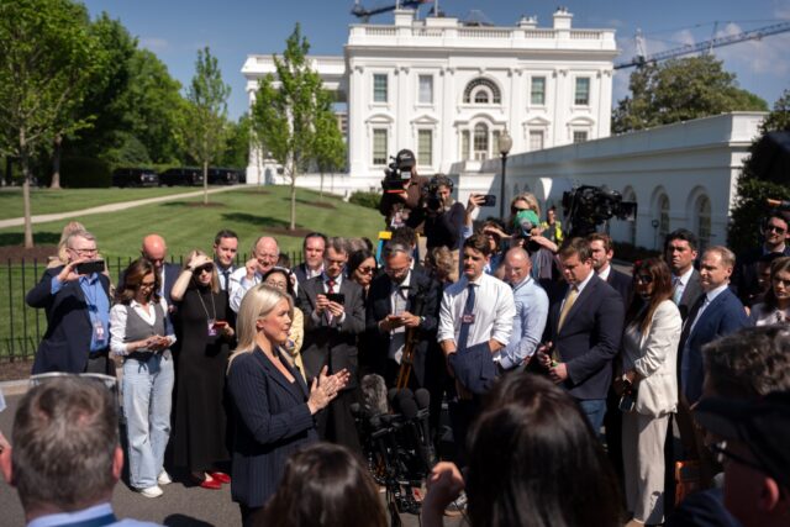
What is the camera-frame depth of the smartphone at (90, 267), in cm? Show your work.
Opposite edges: (76, 270), (104, 264)
Actual size across the line of sight ≈ 18.7 cm
Apparent size = √((104 - 76)² + (270 - 264)²) = 29 px
Focal length ≈ 700 px
Distance from the camera = focal length · actual size / apparent size = 700 · 18.7 / 29 = 451.4 cm
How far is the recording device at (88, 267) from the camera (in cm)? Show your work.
Opposite edges: (75, 270), (104, 264)
Actual size across the line of sight ≈ 18.9 cm
Apparent size = √((104 - 75)² + (270 - 264)²) = 30 px
Distance from the camera = focal length · actual size / apparent size = 700 · 18.9 / 30 = 441.0 cm
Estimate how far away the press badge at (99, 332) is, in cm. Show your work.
Opposite edges: (100, 320), (100, 341)
Actual size across the line of sight ≈ 14.5 cm
Apparent size = 341 - 320 = 21 px
Distance from the camera = focal length · actual size / apparent size = 700 · 14.5 / 21 = 483.3 cm
